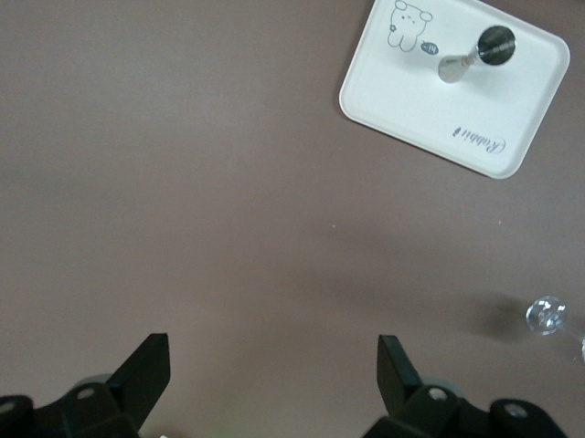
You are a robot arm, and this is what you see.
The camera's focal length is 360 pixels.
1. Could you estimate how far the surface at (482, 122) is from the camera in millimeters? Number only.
547
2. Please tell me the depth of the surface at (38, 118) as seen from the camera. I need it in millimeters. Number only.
528
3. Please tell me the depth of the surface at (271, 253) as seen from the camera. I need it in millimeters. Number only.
578
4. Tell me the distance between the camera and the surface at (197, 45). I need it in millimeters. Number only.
516
